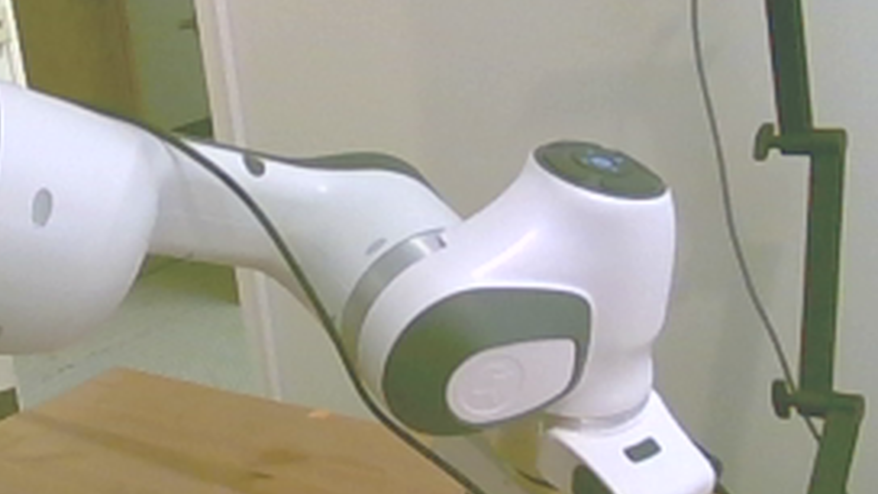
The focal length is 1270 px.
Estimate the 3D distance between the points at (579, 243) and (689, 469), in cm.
14.6
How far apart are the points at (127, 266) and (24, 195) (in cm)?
5.5
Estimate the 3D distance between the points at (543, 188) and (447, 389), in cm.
10.8
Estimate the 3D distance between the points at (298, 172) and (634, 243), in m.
0.175
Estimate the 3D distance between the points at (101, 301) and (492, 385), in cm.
20.3
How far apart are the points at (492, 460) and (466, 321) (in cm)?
20.4
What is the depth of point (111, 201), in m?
0.478
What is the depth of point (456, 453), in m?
0.788
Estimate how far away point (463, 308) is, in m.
0.582
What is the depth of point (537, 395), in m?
0.607
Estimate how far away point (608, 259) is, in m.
0.611
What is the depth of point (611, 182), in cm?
60.6
